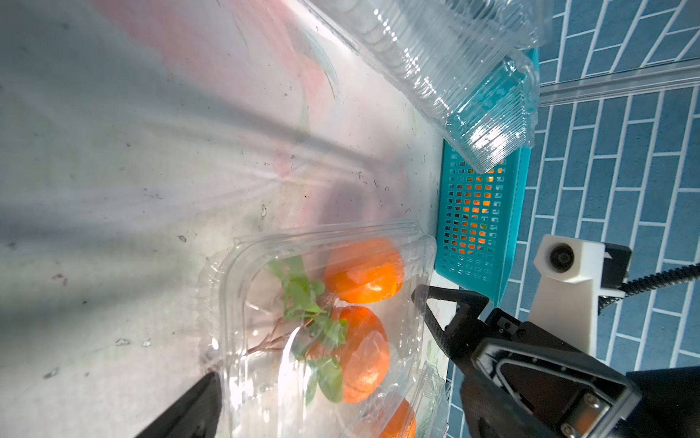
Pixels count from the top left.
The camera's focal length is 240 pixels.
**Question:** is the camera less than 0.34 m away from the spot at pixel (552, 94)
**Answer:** no

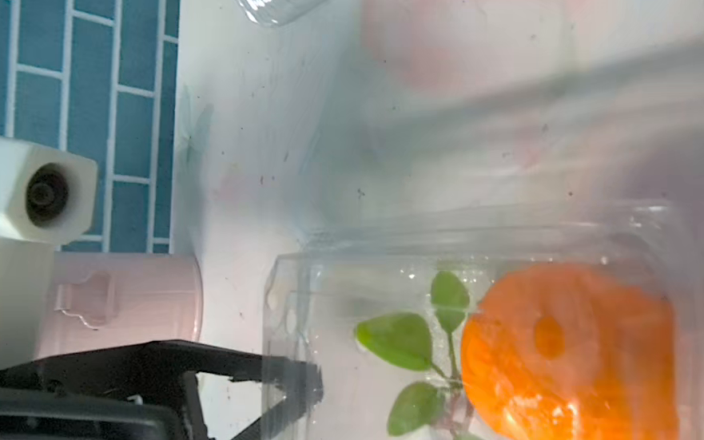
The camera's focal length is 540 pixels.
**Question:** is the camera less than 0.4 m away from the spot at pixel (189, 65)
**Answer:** no

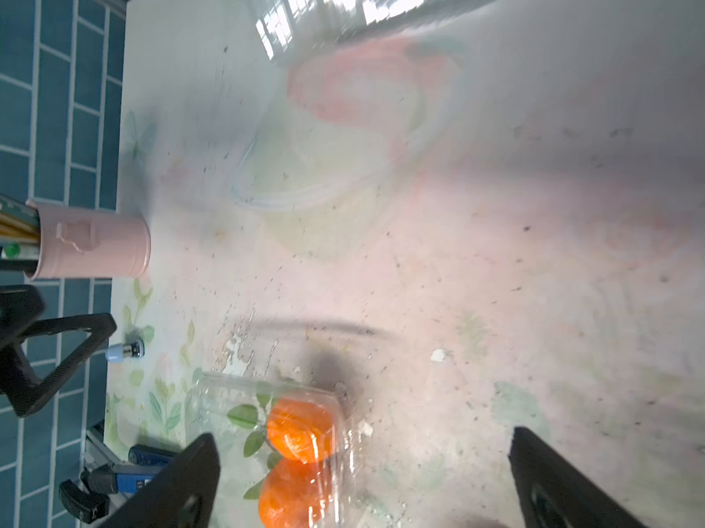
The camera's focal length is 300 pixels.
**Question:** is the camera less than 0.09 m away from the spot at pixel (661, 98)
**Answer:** no

